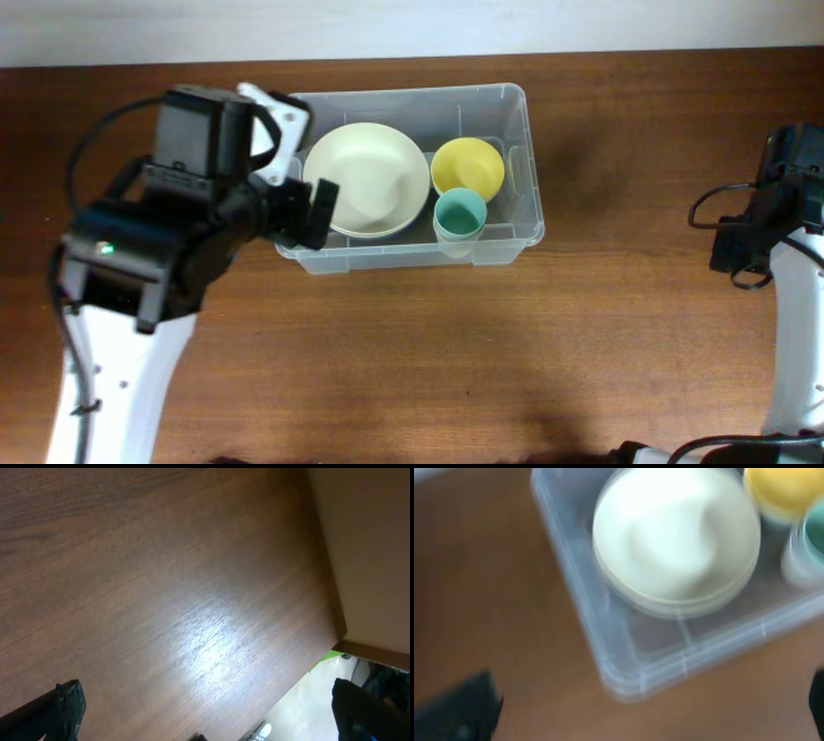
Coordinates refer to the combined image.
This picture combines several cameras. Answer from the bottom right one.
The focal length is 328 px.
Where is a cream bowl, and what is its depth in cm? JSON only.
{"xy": [677, 529], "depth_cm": 44.7}
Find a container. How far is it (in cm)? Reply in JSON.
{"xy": [568, 569], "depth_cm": 33.5}
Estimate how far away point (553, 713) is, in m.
0.427
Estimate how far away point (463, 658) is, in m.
0.455
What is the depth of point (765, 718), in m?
0.404
